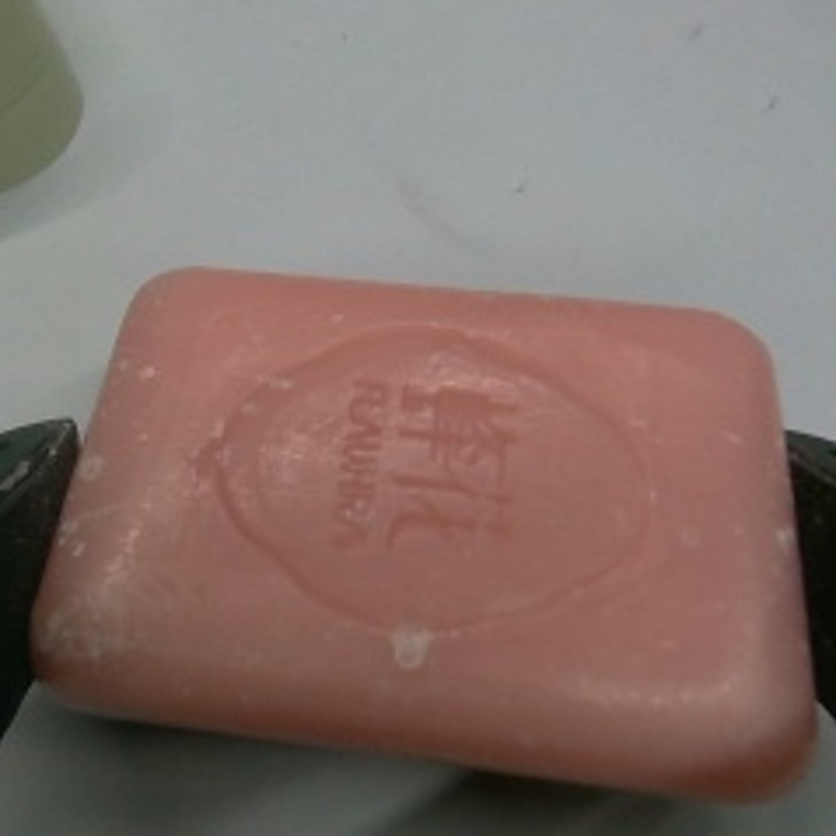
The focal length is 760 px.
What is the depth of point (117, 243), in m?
0.130
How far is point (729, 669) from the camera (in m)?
0.065
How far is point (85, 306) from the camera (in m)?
0.125
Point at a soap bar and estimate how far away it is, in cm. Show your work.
Pixel: (424, 540)
Edge pixels: (77, 472), (798, 568)
Span in the image = sqrt((798 - 77)^2 + (568 - 472)^2) = 727 px
Real span: about 7.1 cm
Depth = focal length * real span / span in the image = 760 * 7.1 / 727 = 7.4 cm
